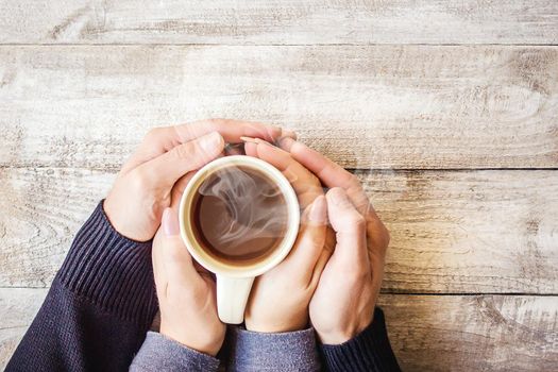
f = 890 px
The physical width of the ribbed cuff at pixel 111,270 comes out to 0.087 meters.
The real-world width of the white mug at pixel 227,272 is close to 0.078 meters.
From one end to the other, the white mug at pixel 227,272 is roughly 0.116 meters.
